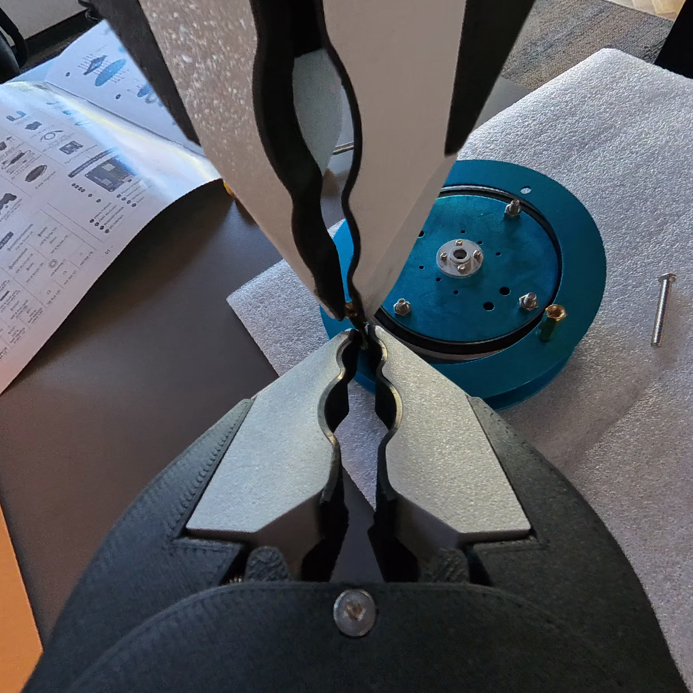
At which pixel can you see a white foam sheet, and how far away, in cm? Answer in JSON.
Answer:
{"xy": [630, 146], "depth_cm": 19.9}

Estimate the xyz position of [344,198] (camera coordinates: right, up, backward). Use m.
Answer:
(0.000, 0.036, -0.090)

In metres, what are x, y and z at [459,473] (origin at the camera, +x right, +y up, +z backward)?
(0.024, -0.027, -0.072)

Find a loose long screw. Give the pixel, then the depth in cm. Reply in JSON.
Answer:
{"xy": [662, 307], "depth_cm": 14.8}

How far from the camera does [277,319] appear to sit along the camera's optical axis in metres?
0.19

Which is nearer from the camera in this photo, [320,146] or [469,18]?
[469,18]

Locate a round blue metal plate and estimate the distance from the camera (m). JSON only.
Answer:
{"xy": [580, 261], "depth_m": 0.140}

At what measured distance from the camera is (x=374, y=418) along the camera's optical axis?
157 millimetres

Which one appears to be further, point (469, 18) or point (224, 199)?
point (224, 199)

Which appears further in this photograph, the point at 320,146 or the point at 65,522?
the point at 65,522

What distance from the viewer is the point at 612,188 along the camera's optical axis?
18.8 centimetres

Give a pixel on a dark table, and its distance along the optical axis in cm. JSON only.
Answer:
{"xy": [125, 399], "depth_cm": 19.3}

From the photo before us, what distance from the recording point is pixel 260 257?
0.727 ft

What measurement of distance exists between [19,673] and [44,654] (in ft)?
0.43

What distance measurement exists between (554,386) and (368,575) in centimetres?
10.8

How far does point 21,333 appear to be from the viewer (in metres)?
0.23

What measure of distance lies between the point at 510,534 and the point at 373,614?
0.094 ft

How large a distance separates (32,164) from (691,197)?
424 mm

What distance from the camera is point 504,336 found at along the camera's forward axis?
138 millimetres

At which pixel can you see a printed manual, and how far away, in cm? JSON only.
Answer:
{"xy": [33, 215], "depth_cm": 26.0}

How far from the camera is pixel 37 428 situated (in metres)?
0.20

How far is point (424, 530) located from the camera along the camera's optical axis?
65 mm
